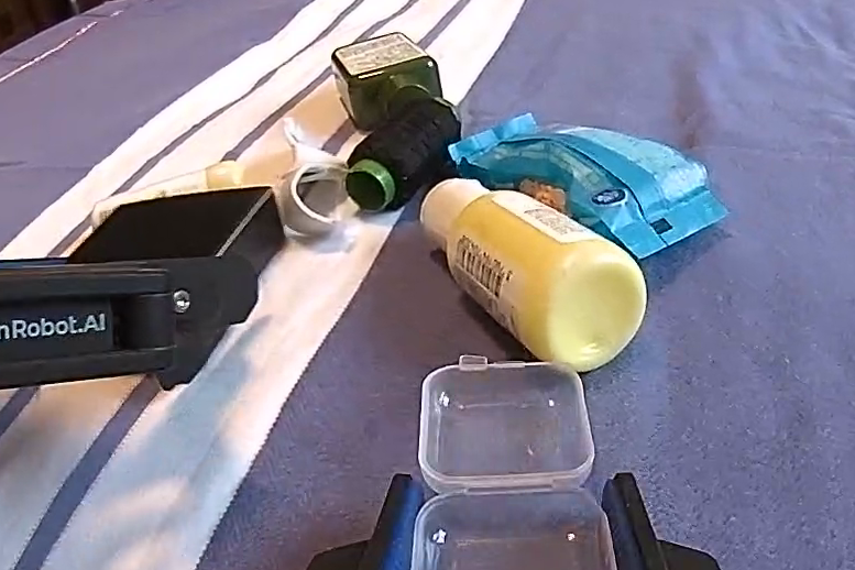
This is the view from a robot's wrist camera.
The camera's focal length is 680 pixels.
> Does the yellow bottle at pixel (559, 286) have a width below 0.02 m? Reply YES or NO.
NO
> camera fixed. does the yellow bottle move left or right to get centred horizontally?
left
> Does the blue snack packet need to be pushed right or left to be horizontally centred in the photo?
left
